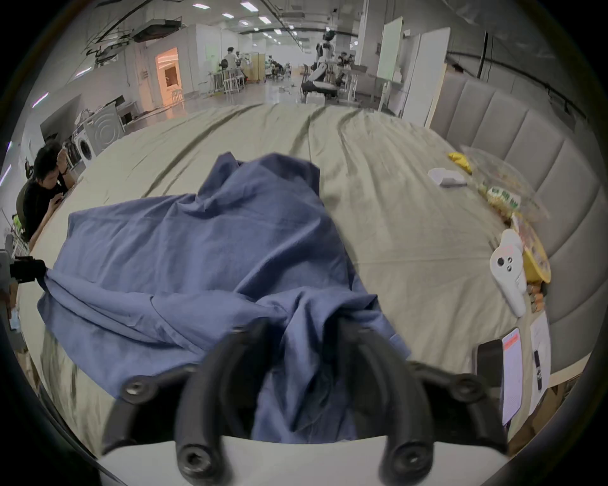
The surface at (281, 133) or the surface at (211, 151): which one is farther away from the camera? surface at (281, 133)
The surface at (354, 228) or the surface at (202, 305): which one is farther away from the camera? surface at (354, 228)
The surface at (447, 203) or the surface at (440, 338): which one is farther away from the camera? surface at (447, 203)
